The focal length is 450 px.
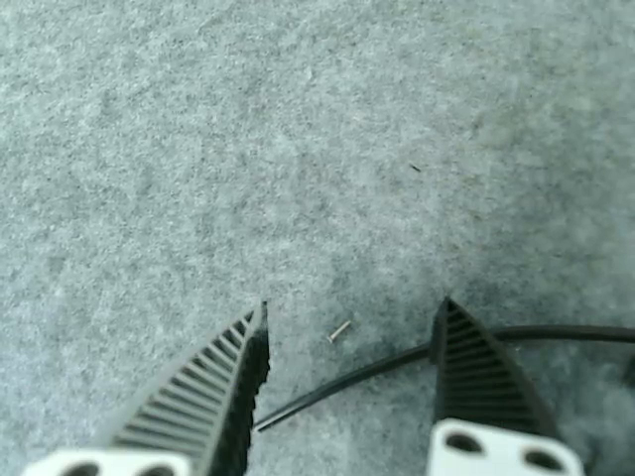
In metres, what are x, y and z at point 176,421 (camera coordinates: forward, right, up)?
(0.083, -0.026, -0.034)

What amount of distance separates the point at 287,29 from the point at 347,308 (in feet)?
0.394

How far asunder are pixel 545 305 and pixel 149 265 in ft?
0.462

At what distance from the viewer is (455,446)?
0.075m

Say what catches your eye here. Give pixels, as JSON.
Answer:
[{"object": "black cable", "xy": [377, 370]}]

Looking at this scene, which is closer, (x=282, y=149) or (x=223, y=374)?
(x=223, y=374)

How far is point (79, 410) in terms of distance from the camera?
166mm

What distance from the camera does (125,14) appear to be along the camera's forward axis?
8.41 inches

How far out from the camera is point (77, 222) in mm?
188

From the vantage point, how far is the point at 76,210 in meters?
0.190

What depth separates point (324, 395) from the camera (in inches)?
5.73

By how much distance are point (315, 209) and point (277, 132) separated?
0.121 ft

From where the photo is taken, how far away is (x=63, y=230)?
0.621ft

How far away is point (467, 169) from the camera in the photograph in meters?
0.154

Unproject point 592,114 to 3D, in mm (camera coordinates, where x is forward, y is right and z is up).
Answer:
(149, 92, 41)

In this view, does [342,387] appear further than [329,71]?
No

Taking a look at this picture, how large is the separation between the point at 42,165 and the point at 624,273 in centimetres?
23.0

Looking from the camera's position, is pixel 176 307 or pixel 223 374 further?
pixel 176 307
